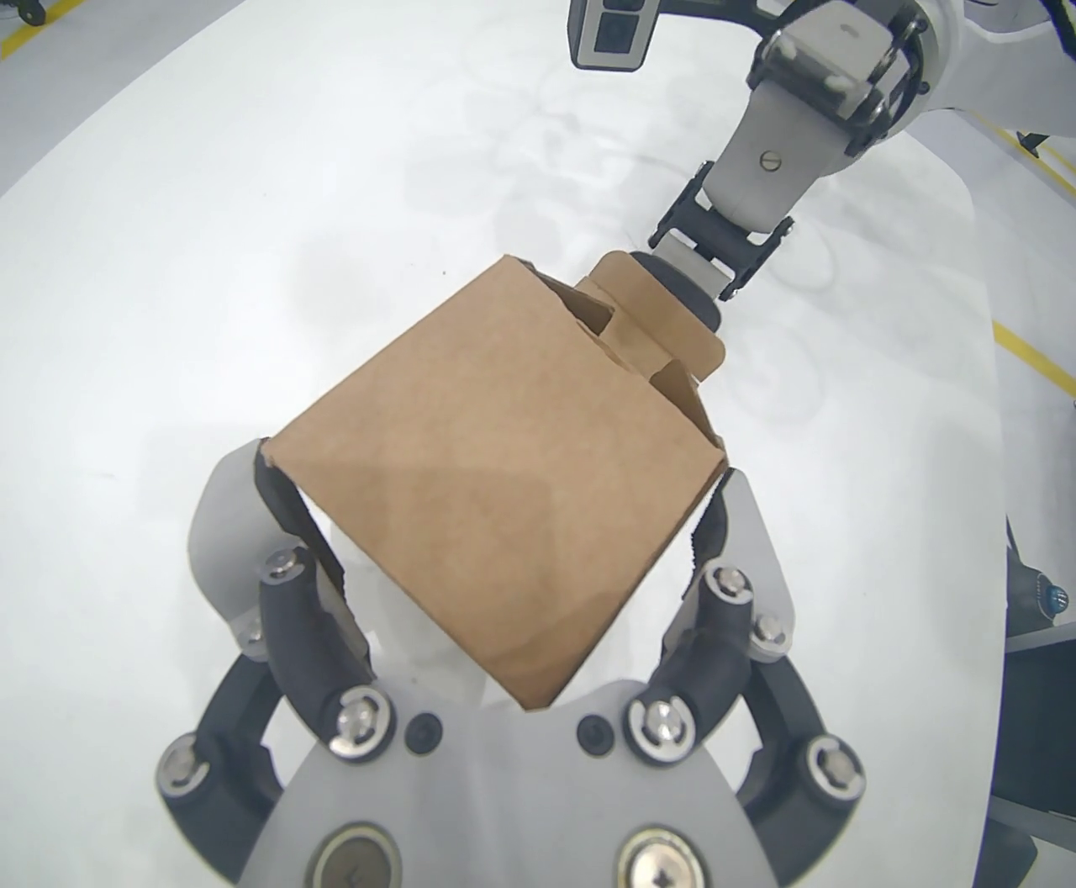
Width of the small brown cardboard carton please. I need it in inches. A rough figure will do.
3 in
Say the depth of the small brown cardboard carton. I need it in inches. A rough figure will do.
4 in
